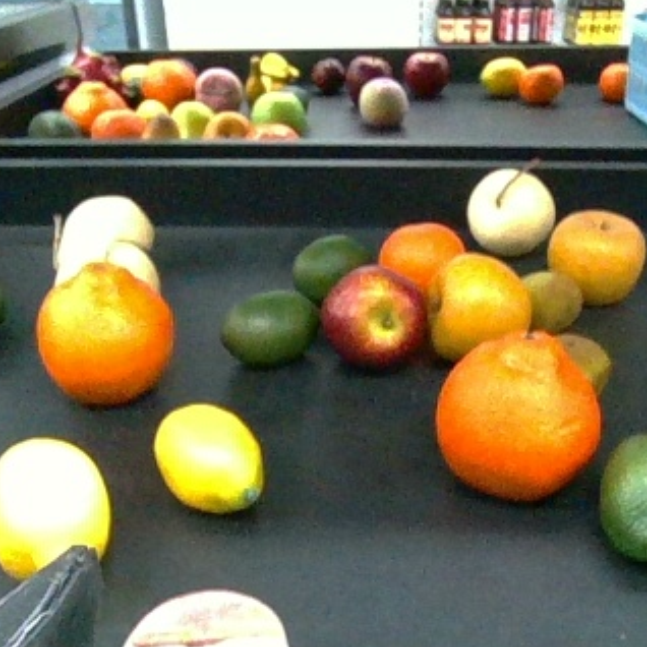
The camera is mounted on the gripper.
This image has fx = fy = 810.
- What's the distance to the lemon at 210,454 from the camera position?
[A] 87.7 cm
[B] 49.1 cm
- [B]
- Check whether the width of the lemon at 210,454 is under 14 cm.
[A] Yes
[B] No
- [A]
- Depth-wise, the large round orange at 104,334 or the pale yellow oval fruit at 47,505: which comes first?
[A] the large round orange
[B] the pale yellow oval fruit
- [B]
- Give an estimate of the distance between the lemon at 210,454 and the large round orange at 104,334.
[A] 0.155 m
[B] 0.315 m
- [A]
